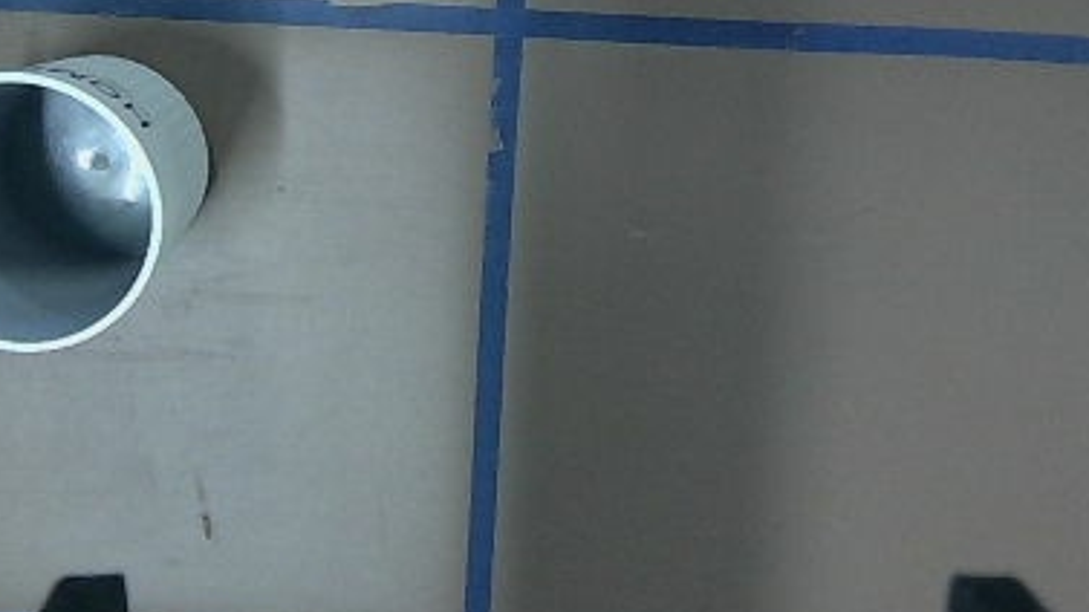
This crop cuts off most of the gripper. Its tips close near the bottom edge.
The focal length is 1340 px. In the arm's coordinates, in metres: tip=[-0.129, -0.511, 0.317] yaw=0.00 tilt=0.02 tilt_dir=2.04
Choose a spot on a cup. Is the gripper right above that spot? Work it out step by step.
Cup: at (41, 183)
Where the gripper would land: (474, 204)
Gap right in the image ≈ -0.156 m
Gap up in the image ≈ 0.012 m
Image right, in the arm's axes = (cos(yaw), sin(yaw)) = (cos(0.00), sin(0.00)) = (1.000, 0.000)
Image up, in the arm's axes = (-sin(yaw), cos(yaw)) = (0.000, 1.000)
Move = gap right * image right + gap up * image up = -0.156 * (1.000, 0.000) + 0.012 * (0.000, 1.000) = (-0.156, 0.012) m
New position = tip + move = (-0.129, -0.511) + (-0.156, 0.012) = (-0.285, -0.499) m
Length of the move = sqrt((-0.156)^2 + 0.012^2) = 0.156 m
Lined up (within 0.02 m)? 0.156 >= 0.02, so no
